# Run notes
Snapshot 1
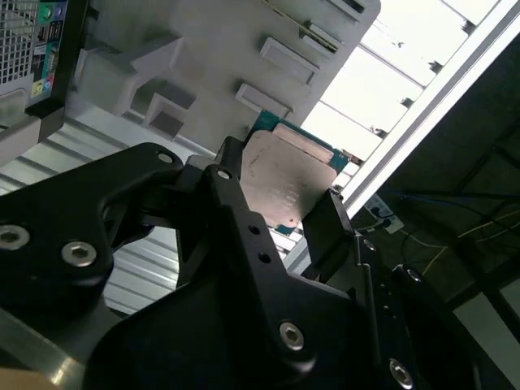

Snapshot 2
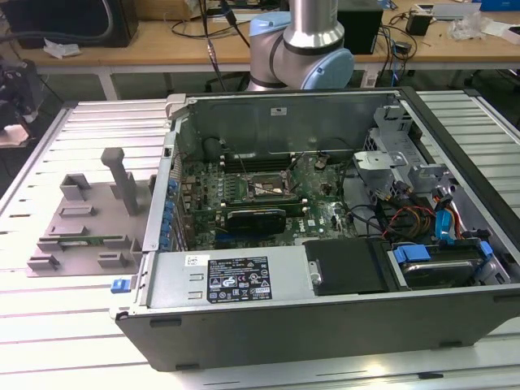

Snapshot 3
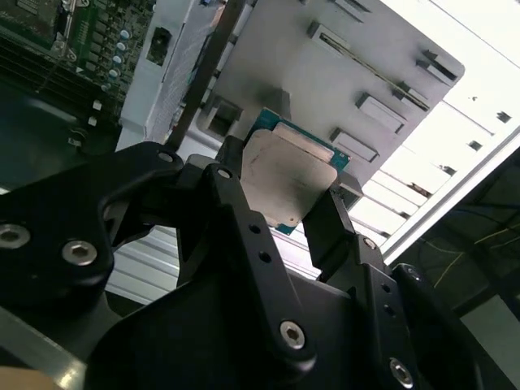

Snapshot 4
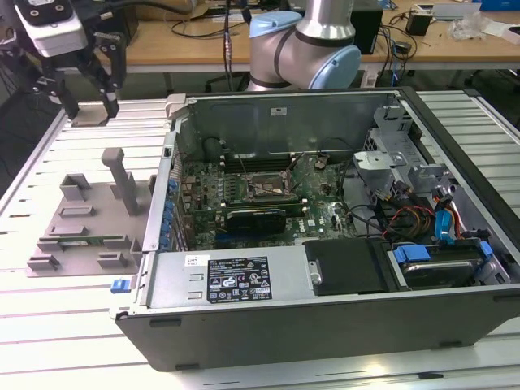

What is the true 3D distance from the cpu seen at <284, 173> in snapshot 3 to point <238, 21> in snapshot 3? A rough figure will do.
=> 235 millimeters
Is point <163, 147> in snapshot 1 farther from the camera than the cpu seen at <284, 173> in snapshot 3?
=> no
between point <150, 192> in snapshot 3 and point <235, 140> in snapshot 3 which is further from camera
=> point <235, 140> in snapshot 3
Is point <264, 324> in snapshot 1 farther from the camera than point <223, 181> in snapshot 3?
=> no
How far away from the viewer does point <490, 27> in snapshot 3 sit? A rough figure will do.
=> 313 millimeters
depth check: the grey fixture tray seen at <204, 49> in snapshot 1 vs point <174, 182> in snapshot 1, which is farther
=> the grey fixture tray seen at <204, 49> in snapshot 1
